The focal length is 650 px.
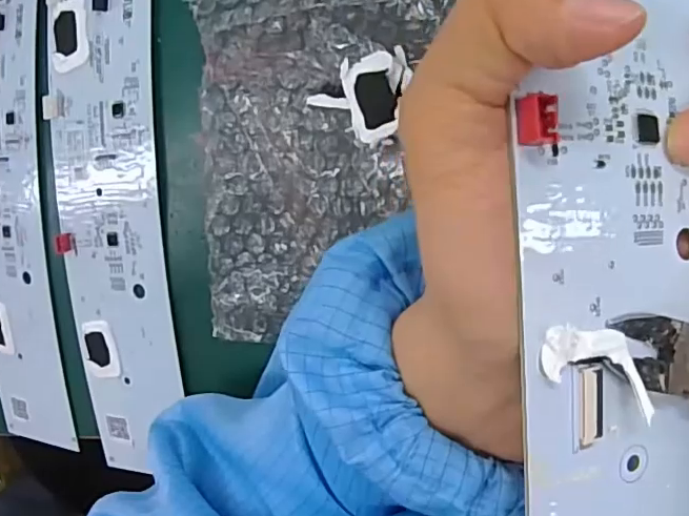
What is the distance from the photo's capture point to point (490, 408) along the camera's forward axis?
5.88 inches

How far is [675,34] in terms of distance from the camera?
0.15 m

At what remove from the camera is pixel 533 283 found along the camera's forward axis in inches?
5.32

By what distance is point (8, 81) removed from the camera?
1.109ft

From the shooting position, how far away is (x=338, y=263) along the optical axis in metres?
0.18

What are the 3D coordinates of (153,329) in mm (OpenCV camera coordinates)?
(-107, 37, 348)

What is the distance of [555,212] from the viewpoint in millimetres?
137

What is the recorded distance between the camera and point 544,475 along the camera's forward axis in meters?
0.14

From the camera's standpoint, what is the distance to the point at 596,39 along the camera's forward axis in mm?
111

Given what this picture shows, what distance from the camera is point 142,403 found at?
0.36 meters
